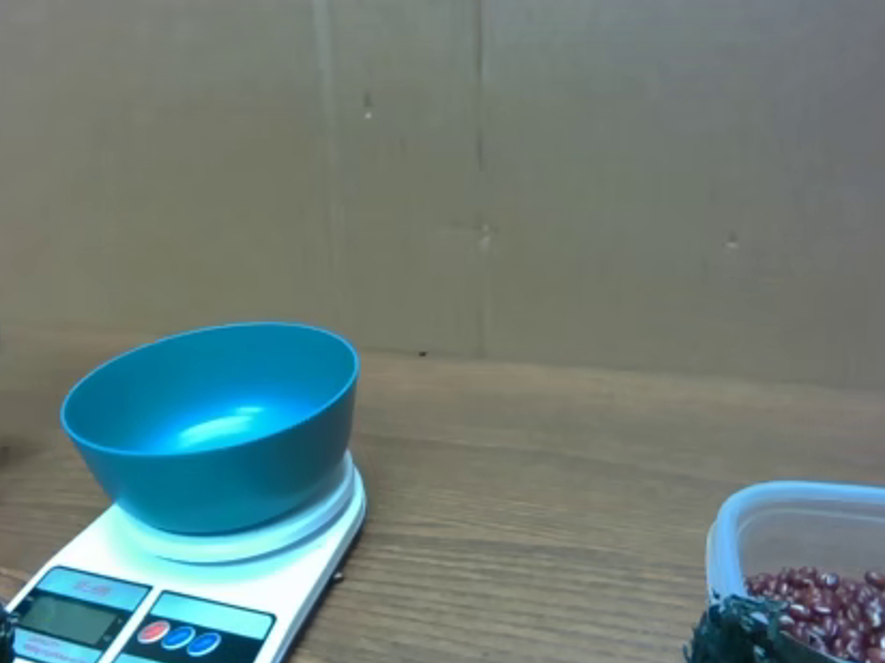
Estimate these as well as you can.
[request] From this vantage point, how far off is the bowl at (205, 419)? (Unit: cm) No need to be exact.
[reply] approx. 47 centimetres
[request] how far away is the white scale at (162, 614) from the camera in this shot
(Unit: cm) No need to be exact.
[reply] approx. 35 centimetres
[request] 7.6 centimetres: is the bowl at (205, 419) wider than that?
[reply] yep
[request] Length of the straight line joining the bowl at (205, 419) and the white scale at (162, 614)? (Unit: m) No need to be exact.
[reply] approx. 0.15 metres
